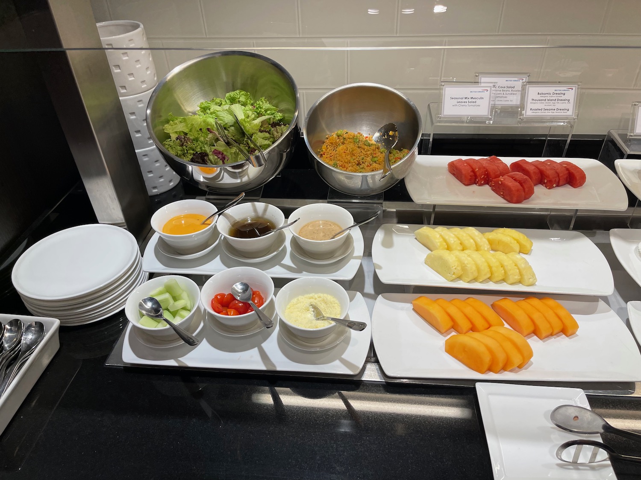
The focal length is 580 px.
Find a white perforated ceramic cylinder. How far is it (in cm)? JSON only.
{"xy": [128, 56], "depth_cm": 105.2}
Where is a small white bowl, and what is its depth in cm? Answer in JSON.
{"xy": [225, 288], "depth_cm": 94.0}
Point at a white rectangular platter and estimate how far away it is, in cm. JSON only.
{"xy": [259, 349], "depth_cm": 91.0}
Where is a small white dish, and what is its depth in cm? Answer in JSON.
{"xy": [174, 338], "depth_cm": 92.2}
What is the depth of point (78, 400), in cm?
88.8
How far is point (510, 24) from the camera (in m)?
1.212
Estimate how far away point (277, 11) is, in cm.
122.9
